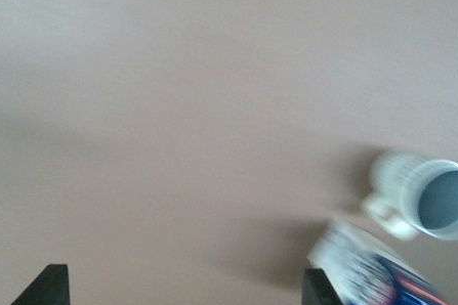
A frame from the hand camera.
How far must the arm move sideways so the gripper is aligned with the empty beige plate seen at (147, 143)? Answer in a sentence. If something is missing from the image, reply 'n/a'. n/a
How far does the hand need to go straight ahead to be even with the cup? Tell me briefly. If something is missing from the image, reply 'n/a'. Around 330 mm forward.
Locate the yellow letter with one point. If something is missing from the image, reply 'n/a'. n/a
